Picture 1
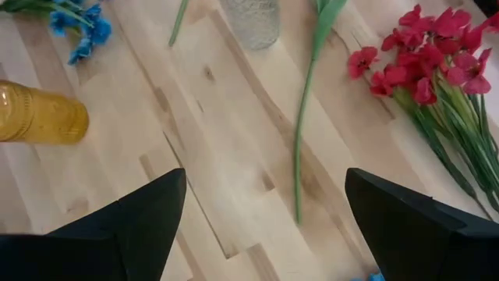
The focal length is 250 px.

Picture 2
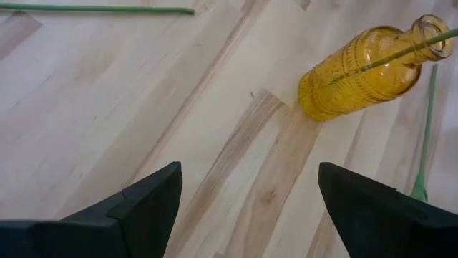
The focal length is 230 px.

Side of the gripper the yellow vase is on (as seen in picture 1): left
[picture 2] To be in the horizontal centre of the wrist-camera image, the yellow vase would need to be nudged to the left.
